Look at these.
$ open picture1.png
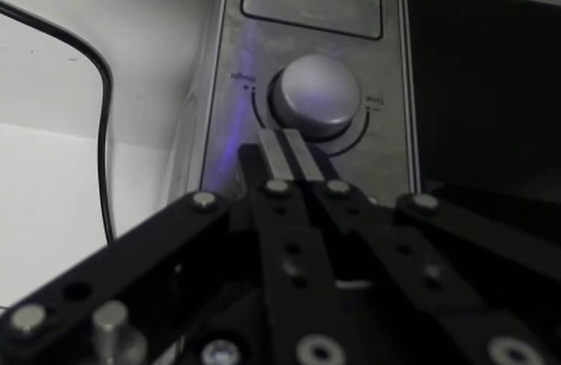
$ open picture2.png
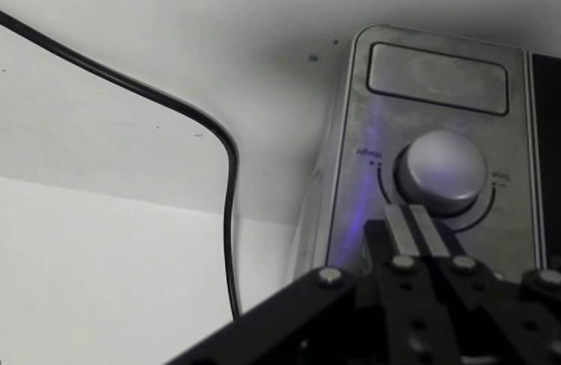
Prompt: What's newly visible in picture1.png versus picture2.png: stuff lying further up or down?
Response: Down

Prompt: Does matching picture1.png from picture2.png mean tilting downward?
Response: Yes

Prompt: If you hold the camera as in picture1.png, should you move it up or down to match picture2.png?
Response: Up

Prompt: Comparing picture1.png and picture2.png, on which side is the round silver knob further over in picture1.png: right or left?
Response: Left

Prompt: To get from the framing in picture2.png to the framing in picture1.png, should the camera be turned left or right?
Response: Right

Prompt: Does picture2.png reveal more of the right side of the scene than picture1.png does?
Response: No

